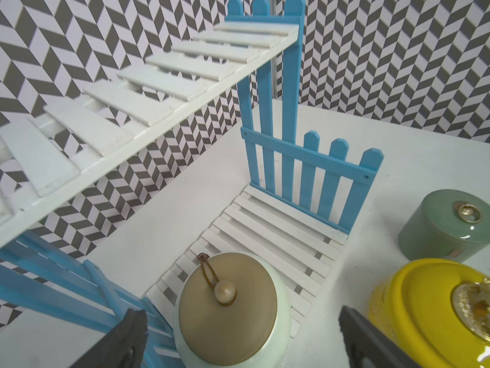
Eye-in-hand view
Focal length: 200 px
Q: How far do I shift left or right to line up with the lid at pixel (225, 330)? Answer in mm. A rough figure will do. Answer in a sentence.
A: The lateral move that lines the hand up with the lid at pixel (225, 330) is 5 mm left.
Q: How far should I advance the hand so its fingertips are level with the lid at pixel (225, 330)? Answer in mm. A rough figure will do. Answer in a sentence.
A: Measured along the approach axis, the fingertips are short of the lid at pixel (225, 330) by 59 mm.
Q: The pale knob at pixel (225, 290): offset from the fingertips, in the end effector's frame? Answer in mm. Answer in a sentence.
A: The fingertips will meet the pale knob at pixel (225, 290) after a gripper-frame move of 5 mm left, 83 mm down and 80 mm forward.
